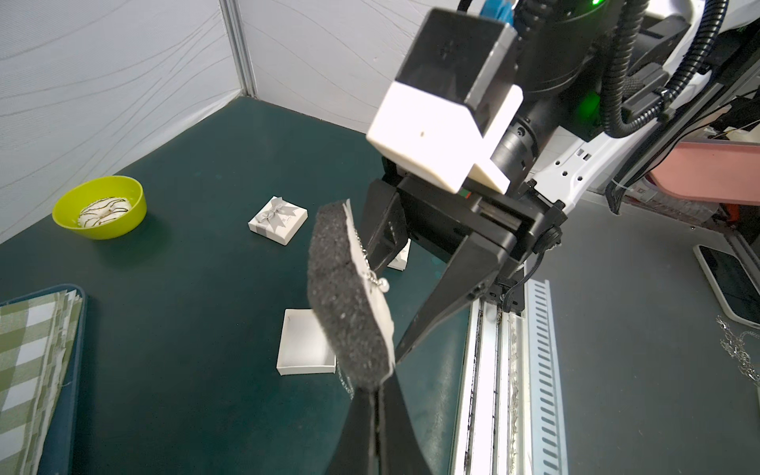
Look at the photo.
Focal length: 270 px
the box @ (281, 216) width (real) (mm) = 77
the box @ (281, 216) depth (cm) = 48.4
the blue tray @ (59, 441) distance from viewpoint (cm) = 28.1
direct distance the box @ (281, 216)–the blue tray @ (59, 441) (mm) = 349
